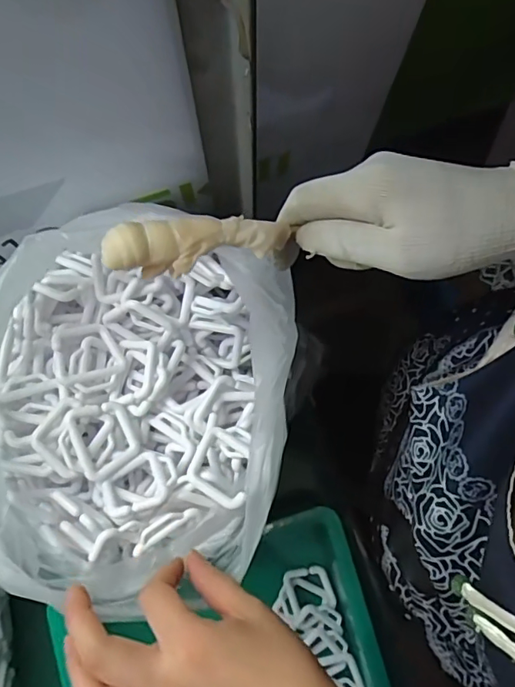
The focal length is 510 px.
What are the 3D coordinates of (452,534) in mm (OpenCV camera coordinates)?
(117, 114, 309)

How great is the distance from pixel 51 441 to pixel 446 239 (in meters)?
0.300

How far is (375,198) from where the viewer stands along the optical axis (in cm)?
26.7

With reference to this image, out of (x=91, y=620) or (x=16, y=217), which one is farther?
(x=16, y=217)

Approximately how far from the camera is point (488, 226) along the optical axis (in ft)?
0.861

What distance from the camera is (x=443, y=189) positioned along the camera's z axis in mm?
267

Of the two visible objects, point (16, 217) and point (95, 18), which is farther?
point (16, 217)

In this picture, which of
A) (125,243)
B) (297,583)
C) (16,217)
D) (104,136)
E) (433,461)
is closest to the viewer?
(125,243)

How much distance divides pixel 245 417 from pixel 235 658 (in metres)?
0.163

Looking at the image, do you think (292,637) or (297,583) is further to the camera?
(297,583)

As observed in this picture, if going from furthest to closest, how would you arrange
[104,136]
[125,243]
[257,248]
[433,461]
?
[104,136] → [433,461] → [257,248] → [125,243]

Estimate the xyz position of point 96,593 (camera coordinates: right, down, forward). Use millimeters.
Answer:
(-104, 161, 335)

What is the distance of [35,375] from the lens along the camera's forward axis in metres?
0.392

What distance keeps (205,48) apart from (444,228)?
0.155m

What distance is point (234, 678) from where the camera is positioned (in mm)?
274

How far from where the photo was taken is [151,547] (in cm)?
36.3

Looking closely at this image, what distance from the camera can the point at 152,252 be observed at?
260 millimetres

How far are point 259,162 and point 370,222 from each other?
0.683ft

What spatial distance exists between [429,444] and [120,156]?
0.301m

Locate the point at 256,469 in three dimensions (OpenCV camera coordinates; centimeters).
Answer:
(0.0, 8.5, 34.8)

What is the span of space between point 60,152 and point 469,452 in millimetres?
334

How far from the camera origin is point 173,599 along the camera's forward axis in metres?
0.302

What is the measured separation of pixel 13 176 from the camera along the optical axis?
1.199 feet
